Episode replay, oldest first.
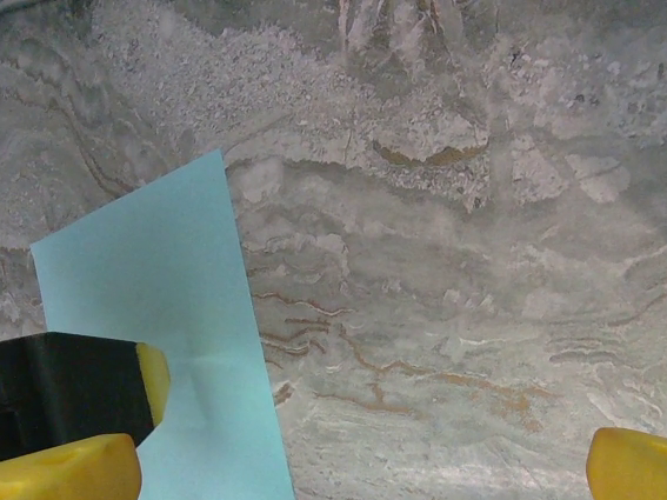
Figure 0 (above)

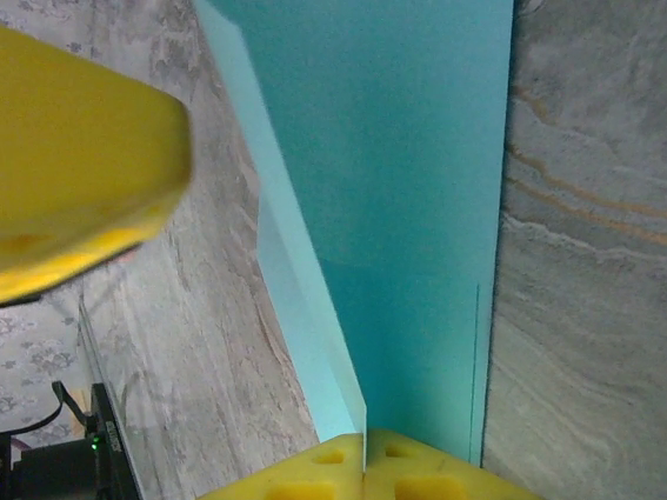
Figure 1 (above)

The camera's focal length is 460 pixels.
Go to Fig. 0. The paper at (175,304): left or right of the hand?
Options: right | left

left

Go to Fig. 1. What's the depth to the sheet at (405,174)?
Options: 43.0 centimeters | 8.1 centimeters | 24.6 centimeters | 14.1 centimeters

8.1 centimeters

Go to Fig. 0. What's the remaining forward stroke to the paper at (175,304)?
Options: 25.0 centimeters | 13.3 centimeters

13.3 centimeters

